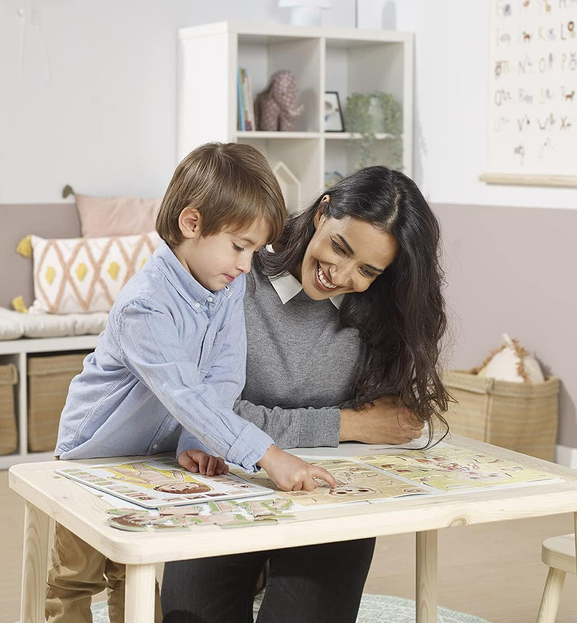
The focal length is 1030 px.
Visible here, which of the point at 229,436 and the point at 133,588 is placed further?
the point at 229,436

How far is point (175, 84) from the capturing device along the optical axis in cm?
444

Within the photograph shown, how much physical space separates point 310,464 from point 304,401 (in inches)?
17.5

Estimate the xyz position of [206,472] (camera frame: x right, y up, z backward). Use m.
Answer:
(-0.12, -0.23, -1.45)

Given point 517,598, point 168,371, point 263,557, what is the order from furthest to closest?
point 517,598 > point 263,557 > point 168,371

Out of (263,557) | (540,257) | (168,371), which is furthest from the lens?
(540,257)

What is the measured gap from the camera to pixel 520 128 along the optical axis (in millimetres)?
3793

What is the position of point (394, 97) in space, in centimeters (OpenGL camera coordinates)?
(45, 92, -445)

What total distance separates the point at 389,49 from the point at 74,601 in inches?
130

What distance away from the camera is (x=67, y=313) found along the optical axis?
156 inches

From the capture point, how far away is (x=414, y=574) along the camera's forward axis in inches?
107

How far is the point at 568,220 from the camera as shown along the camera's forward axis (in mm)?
3586

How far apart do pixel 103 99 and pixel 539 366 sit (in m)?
2.07

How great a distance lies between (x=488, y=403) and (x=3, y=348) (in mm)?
1711

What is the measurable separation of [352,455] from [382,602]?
95 centimetres

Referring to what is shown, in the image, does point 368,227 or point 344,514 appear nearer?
point 344,514

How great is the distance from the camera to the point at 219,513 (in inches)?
49.3

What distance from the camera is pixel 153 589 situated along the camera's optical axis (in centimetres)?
116

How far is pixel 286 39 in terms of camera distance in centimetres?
436

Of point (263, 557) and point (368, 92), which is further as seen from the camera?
point (368, 92)

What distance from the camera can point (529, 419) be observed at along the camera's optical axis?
141 inches

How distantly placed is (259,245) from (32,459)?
2.43 meters

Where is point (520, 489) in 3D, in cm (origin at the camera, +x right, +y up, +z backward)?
(32, -24, -141)
